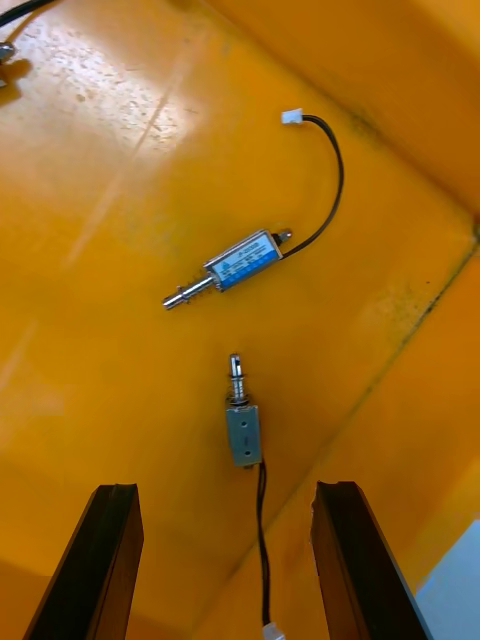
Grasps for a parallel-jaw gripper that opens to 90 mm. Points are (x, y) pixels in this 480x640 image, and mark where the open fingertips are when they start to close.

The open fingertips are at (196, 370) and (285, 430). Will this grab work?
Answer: Yes

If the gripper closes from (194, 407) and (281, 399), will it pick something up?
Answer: Yes

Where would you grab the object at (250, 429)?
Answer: [[199, 405], [276, 398]]

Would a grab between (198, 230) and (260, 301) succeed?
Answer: Yes

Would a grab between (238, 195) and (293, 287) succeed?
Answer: Yes

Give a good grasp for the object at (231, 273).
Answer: [[205, 228], [247, 302]]

